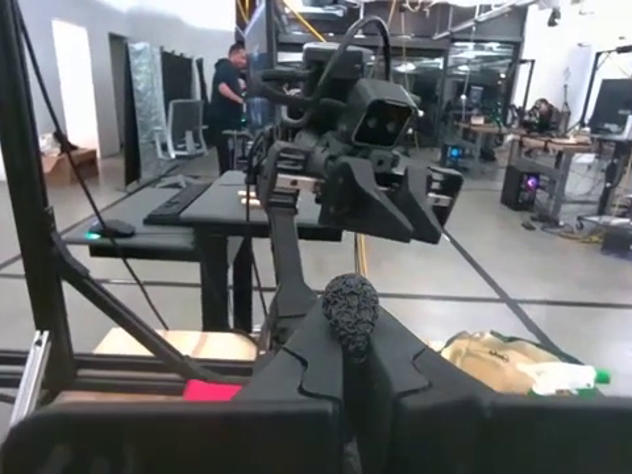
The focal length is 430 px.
- how much deeper in the frame is the surface at (443, 53) than the surface at (167, 300)
(Unit: meters) Digits only.
= 3.18
- how much deeper in the frame is the surface at (494, 146) than the surface at (80, 269)
(Unit: meters) Digits only.
= 5.55
- how much deeper in the frame is the surface at (549, 191) than the surface at (399, 314)
(Unit: meters) Digits only.
= 2.03
- So how far is the surface at (80, 269) from the surface at (167, 300) in meters? Digits only.
= 2.20
- please estimate depth for the surface at (519, 244)
(Unit: meters) Digits only.
= 4.01
- Find the real distance, not the image one, between the surface at (494, 146) and the surface at (443, 53). (Unit: meters) Digits only.
= 1.49
